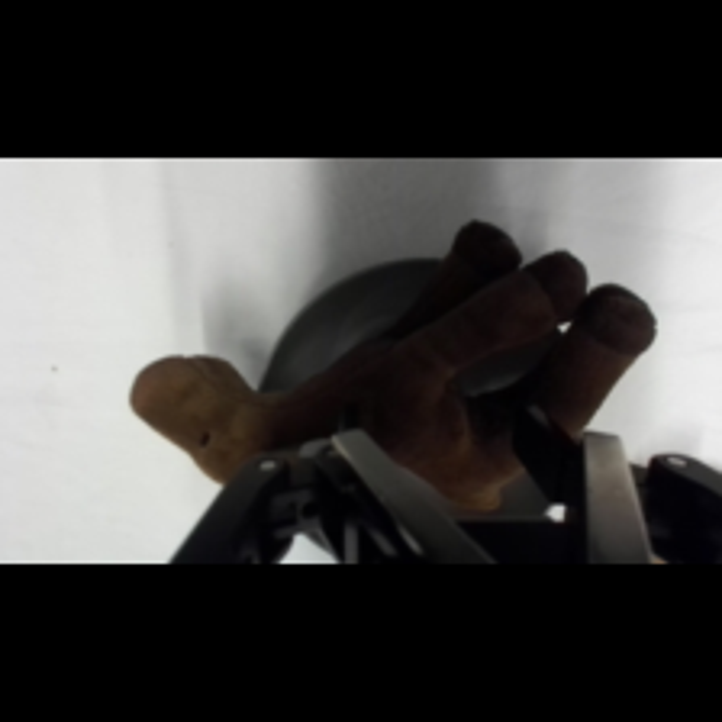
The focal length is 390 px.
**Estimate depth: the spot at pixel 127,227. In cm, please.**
24.5

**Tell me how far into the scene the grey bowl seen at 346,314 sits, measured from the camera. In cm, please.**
22.5

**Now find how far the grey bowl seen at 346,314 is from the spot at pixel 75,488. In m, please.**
0.228

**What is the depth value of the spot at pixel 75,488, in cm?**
27.2

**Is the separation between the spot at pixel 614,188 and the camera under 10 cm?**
No.

